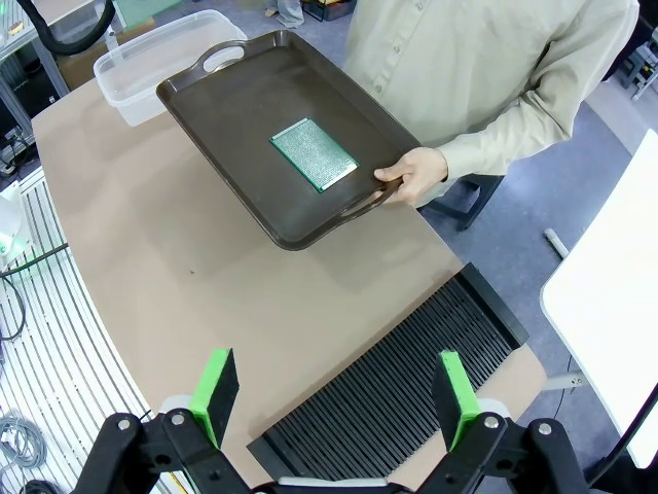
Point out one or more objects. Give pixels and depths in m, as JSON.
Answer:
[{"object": "rack", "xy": [411, 360], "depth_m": 0.581}]

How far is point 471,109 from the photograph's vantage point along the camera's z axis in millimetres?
602

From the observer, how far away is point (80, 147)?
0.658 metres

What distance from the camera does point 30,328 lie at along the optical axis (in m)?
0.635

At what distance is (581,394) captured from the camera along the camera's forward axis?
153.0 centimetres

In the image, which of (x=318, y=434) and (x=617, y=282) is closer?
(x=318, y=434)

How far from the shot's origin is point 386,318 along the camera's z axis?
2.041ft

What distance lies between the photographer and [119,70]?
0.696 meters

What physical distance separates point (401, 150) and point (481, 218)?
1362 millimetres

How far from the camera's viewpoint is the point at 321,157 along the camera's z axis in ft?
1.791

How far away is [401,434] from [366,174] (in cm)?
41.4

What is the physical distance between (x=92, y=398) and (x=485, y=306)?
0.796 m

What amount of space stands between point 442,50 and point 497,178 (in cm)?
96.2

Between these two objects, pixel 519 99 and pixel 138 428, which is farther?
pixel 519 99

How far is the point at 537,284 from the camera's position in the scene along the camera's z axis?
1693 millimetres

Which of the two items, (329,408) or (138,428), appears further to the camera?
(329,408)

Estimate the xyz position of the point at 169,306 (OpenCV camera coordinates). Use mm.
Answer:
(-269, 83, 579)

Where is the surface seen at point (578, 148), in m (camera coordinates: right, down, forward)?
(1.768, -0.767, 2.122)
